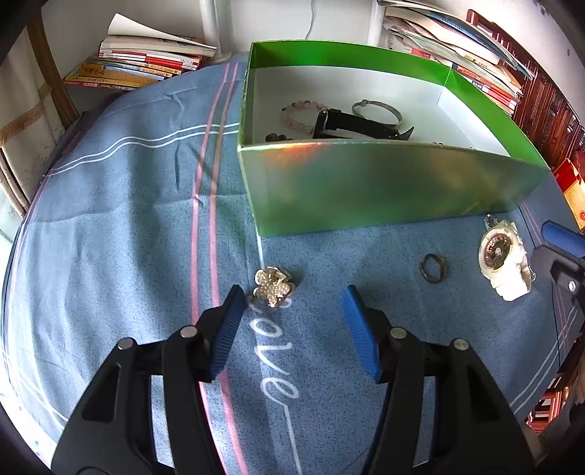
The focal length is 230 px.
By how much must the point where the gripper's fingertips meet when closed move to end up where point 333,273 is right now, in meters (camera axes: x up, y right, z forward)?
(0.010, 0.026, 0.004)

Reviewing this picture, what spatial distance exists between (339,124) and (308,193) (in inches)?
4.60

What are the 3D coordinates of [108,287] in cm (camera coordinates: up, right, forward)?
(-4.2, -13.9, 12.4)

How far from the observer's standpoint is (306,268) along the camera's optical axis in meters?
0.136

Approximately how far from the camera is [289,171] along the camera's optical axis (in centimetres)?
9.3

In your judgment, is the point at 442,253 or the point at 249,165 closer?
the point at 249,165

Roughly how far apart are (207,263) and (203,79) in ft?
1.016

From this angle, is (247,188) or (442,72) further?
(442,72)

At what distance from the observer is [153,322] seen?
0.114 m

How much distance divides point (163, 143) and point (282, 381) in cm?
24.2

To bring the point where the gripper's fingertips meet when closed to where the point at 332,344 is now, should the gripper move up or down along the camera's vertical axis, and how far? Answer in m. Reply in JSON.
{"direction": "down", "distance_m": 0.028}

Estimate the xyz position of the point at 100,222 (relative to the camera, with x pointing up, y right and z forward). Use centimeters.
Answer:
(0.9, -17.7, 15.2)

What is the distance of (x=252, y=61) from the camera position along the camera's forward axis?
0.167 meters

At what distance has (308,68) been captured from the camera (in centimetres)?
21.1

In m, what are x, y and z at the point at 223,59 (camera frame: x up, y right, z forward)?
(0.359, -0.142, 0.348)

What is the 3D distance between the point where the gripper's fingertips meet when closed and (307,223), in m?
0.041

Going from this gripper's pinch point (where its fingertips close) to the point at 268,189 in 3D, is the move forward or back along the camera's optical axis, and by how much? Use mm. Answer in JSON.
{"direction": "back", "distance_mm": 28}

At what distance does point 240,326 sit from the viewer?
0.117 metres

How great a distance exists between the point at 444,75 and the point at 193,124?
34.4 centimetres

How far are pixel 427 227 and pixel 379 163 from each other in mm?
90

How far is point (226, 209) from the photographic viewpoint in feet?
0.512

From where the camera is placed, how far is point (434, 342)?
109 millimetres

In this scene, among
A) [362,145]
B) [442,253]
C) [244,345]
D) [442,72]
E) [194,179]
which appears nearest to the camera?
[362,145]

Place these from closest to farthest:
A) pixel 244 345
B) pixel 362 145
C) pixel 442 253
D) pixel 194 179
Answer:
pixel 362 145, pixel 244 345, pixel 442 253, pixel 194 179

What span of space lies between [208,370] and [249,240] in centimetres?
9.4

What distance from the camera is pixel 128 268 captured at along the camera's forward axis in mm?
131
